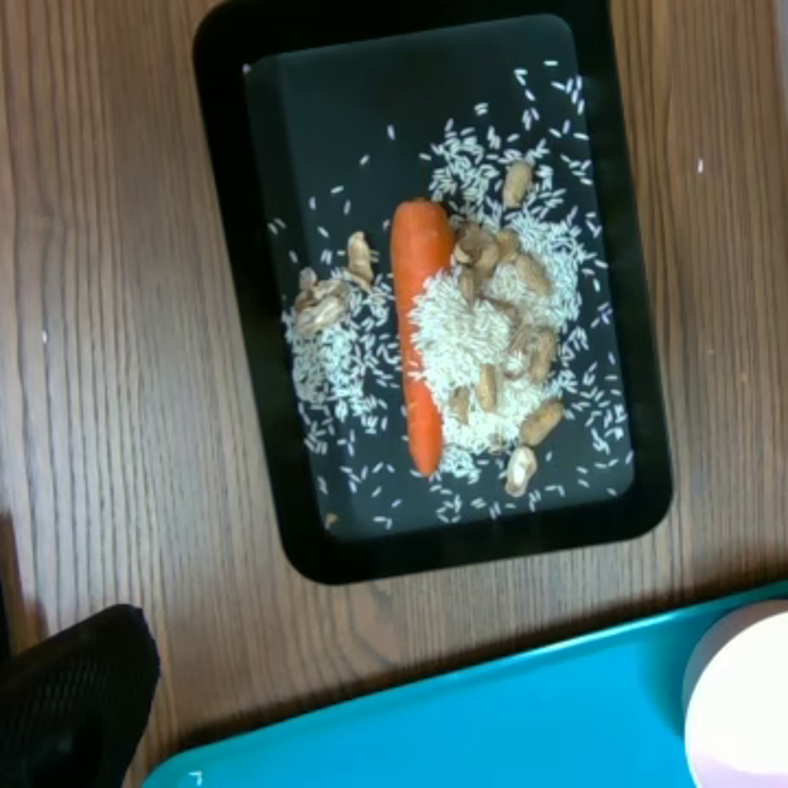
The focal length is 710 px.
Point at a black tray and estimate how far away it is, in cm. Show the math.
Position in the image: (300, 110)
Opposite edges: (240, 299), (637, 242)
Apparent span = √((637 - 240)² + (299 - 242)²) = 401 px
Physical span ≈ 20.3 cm
Depth = focal length · physical span / apparent span = 710 · 20.3 / 401 = 35.9 cm
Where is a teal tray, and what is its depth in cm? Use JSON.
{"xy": [559, 714], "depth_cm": 38.5}
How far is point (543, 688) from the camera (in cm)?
38.3
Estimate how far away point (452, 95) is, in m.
0.352
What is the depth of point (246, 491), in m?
0.371
